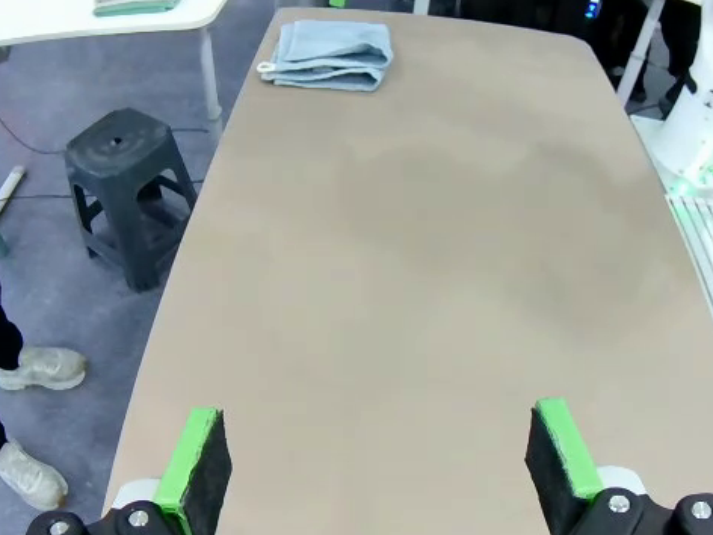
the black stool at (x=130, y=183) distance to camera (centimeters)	135.3
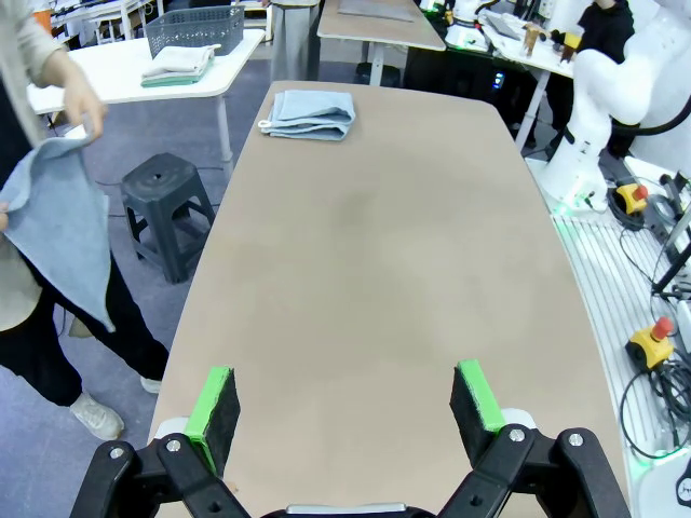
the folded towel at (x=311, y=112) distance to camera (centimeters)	77.0
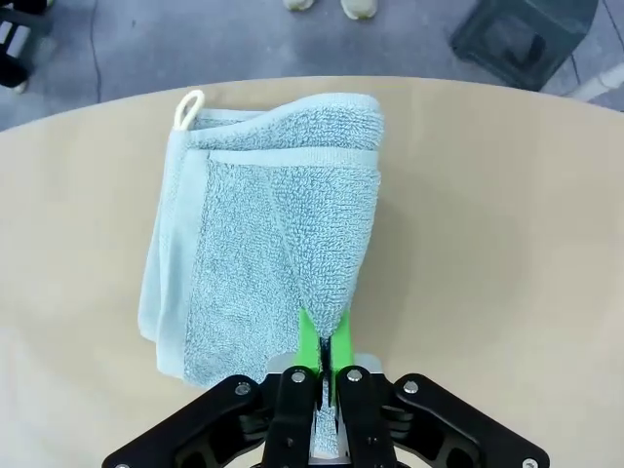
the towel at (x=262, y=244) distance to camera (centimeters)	14.9
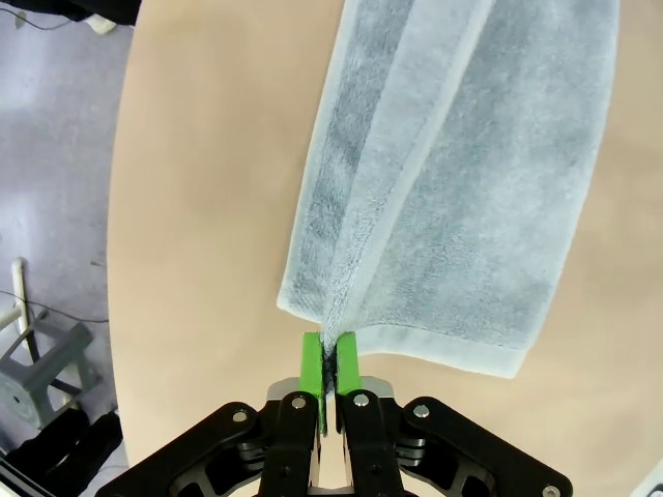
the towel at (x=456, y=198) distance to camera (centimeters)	19.4
